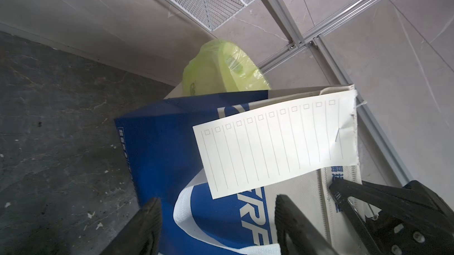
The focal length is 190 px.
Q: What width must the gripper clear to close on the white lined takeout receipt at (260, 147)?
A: 6.5 centimeters
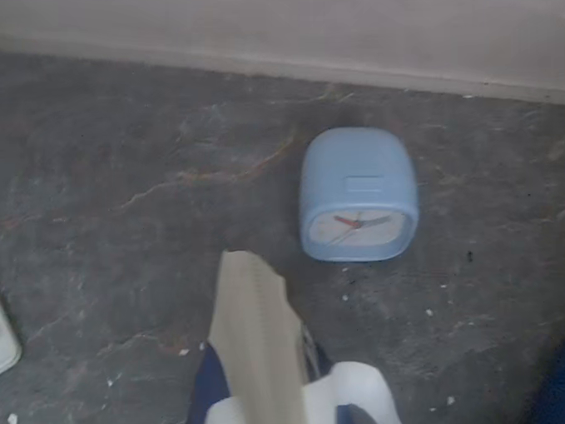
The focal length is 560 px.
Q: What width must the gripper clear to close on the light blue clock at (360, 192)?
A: 8.8 centimeters
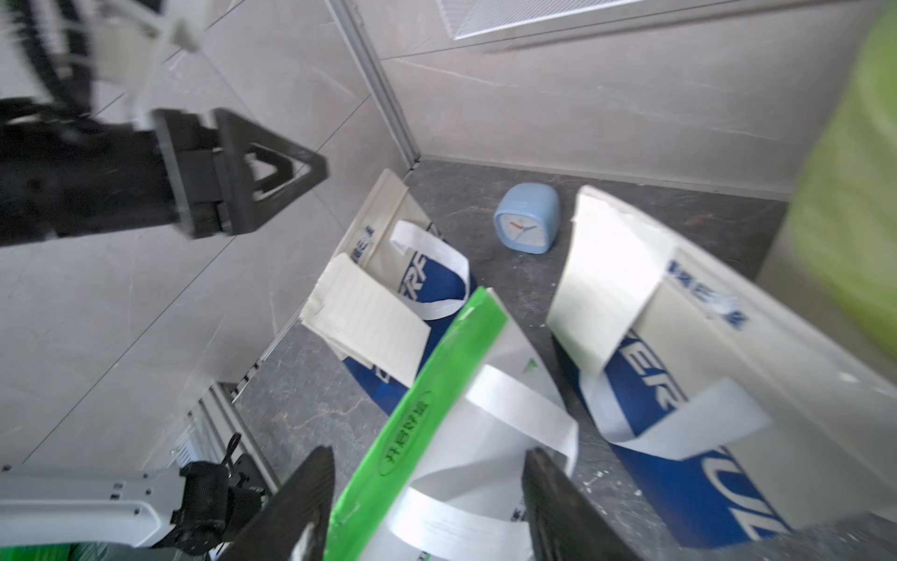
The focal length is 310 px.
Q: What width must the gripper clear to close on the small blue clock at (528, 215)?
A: 10.0 centimeters
